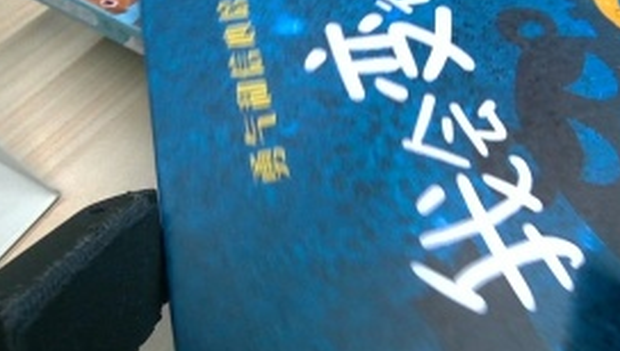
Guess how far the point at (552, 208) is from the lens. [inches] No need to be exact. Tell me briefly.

The depth is 4 in.

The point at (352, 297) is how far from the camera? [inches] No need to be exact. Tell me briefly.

Its depth is about 3 in.

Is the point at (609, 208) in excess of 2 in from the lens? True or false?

True.

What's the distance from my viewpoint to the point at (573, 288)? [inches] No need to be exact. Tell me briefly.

It's about 3 in away.

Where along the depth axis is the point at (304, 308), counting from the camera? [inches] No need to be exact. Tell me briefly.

I'd estimate 3 in.

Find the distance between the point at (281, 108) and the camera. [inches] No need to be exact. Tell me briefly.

Depth: 4 in.

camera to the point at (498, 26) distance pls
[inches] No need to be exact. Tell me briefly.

The point at (498, 26) sits about 5 in away.

